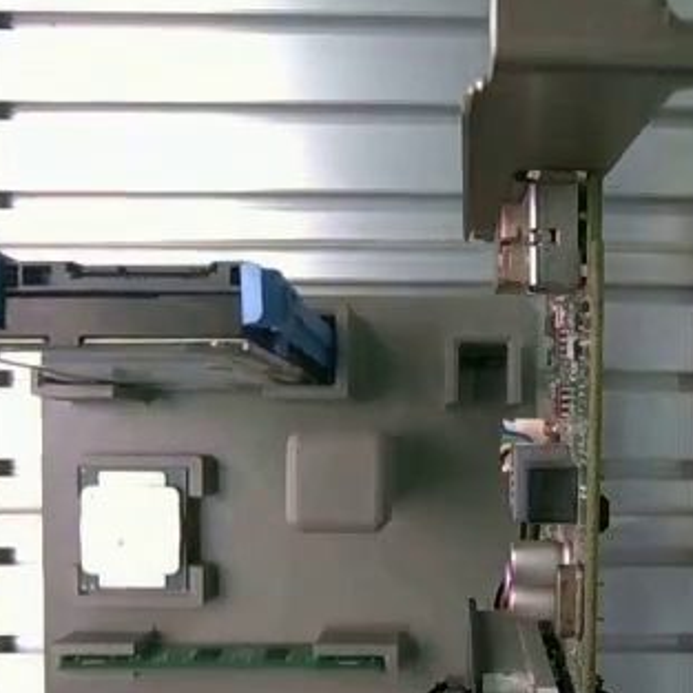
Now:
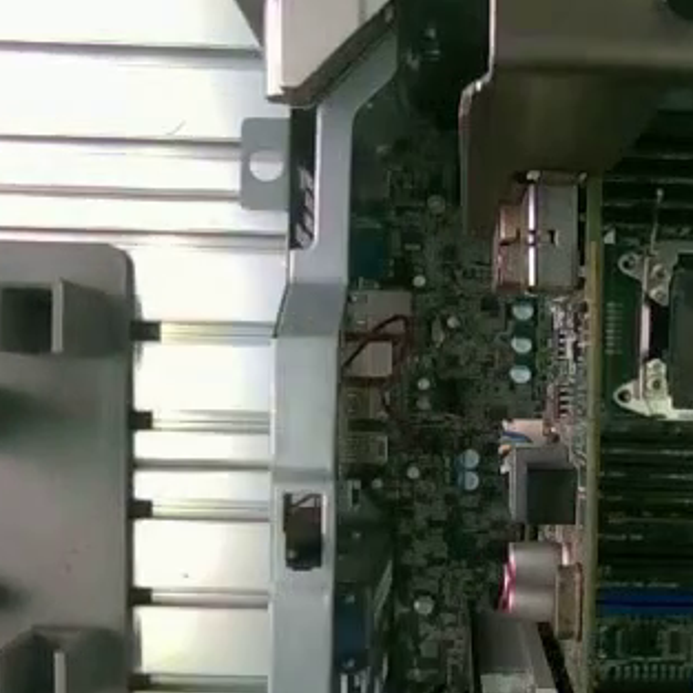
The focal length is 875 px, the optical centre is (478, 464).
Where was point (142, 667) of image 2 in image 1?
out of view
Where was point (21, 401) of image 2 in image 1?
[433, 454]
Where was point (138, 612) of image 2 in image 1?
hidden
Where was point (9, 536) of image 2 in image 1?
[420, 588]
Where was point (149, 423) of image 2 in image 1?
hidden
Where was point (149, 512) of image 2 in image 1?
hidden
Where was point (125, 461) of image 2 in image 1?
hidden
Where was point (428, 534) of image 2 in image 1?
out of view
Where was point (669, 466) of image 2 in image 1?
out of view
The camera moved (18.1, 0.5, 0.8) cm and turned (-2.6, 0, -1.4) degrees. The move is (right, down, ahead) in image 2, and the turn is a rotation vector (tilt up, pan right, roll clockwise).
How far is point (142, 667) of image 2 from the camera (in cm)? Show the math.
Match in image 1: out of view, so can't triangulate
Estimated depth ≈ 39.5 cm
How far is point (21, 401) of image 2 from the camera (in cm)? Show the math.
Match in image 1: (433, 454)
Lens distortion: small
Corrected for the turn = (433, 454) rotated by (2.6, 0, 1.4) degrees = (434, 413)
Shift in x = 434 − 21 = 413 px
Pixels from centre = 434 − 478 = -44 px
Depth = (focal length × move right − pixels from centre × move ahead) ÷ shift = (875 × 18.1 − (-44) × 0.8) ÷ 413 = (15837.5 − (-35.2)) ÷ 413 = 15872.7 ÷ 413 = 38.4 cm
